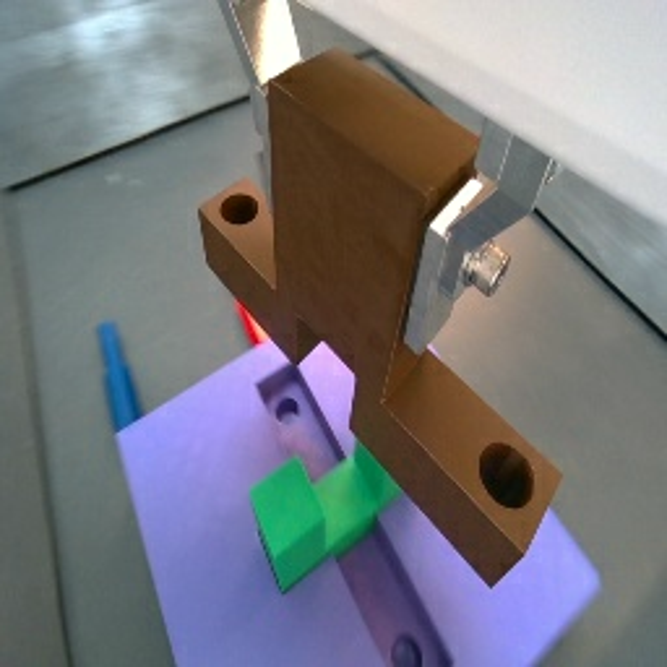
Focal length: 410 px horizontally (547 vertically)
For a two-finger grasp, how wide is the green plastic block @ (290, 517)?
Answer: 3.1cm
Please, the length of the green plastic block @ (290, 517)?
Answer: 5.6cm
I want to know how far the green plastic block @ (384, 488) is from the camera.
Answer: 24.4cm
